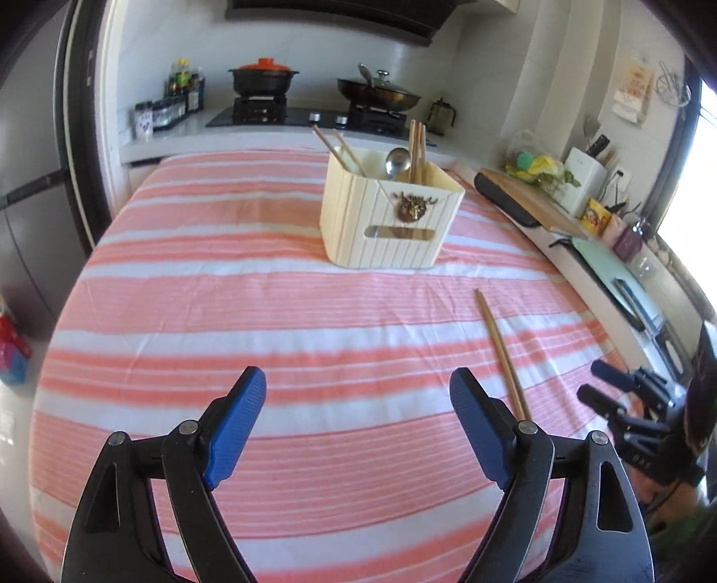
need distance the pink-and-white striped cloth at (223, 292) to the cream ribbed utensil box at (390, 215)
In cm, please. 20.7 centimetres
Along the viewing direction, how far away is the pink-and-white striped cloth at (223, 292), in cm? 28.2 centimetres
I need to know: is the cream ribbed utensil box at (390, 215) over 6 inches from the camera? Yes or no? Yes
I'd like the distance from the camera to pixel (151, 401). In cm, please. 17.9 centimetres
